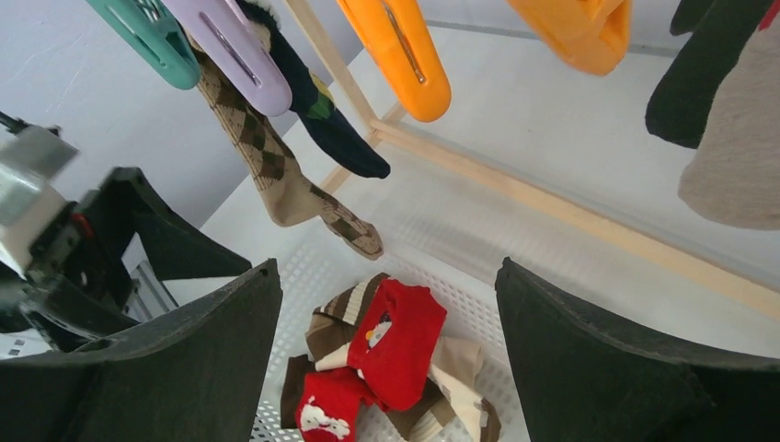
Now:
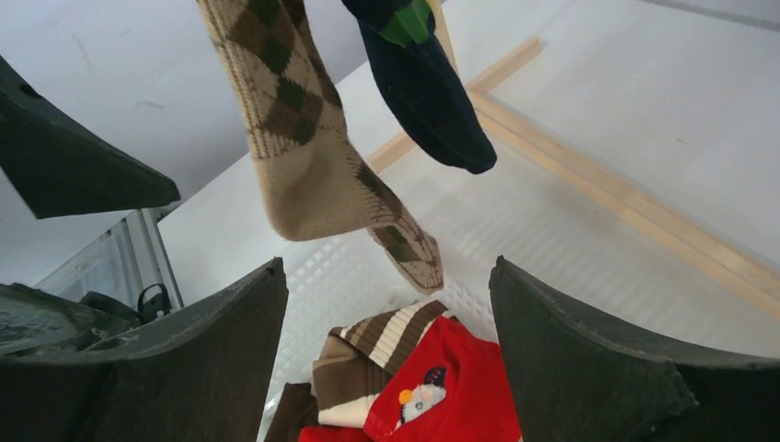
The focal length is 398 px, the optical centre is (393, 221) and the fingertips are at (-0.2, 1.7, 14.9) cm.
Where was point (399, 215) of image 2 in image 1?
[336, 206]
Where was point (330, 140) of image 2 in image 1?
[292, 175]
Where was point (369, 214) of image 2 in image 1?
[319, 207]
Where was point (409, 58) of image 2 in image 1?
[325, 123]
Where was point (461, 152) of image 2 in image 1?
[369, 167]
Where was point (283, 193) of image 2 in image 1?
[275, 204]
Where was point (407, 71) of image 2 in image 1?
[326, 130]
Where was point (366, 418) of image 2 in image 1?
[347, 356]
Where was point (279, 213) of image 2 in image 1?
[274, 214]
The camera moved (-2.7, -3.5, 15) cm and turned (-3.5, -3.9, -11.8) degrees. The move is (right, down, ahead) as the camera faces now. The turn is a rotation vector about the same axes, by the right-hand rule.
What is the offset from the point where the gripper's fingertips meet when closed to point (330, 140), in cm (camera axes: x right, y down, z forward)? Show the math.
Match in image 1: (292, 175)
Lens distortion: small
Without the rotation = (292, 175) rotated by (3.5, 3.9, 11.8) degrees = (333, 134)
Parallax in y = 134 - 140 = -6 px, too small to triangulate
Estimated depth ≈ 14.0 cm
Right of the camera = (x - centre x) · depth / focal length = (330 - 393) · 14.0 / 398 = -2.2 cm
Down from the camera = (y - centre y) · depth / focal length = (140 - 221) · 14.0 / 398 = -2.8 cm
From the fingertips = (right, down, depth) - fingertips = (-2.2, -2.8, 14.0) - (-0.2, 1.7, 14.9) = (-2.0, -4.5, -0.9) cm
Between the fingers? no
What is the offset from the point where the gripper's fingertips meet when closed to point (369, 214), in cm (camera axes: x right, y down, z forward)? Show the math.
Match in image 1: (319, 207)
Lens distortion: small
Without the rotation = (319, 207) rotated by (3.5, 3.9, 11.8) degrees = (353, 171)
Parallax in y = 171 - 214 = -43 px
Pixels from centre = 171 - 221 = -50 px
Depth = (focal length · move down - pixels from centre · move ahead) / parallax = (398 · (-3.5) - (-50) · 15) / (-43) = (-1393 - (-750)) / (-43) = -643 / (-43) = 15.0 cm
Right of the camera = (x - centre x) · depth / focal length = (369 - 393) · 15.0 / 398 = -0.9 cm
Down from the camera = (y - centre y) · depth / focal length = (214 - 221) · 15.0 / 398 = -0.3 cm
From the fingertips = (right, down, depth) - fingertips = (-0.9, -0.3, 15.0) - (-0.2, 1.7, 14.9) = (-0.7, -2.0, 0.1) cm
Between the fingers? maybe
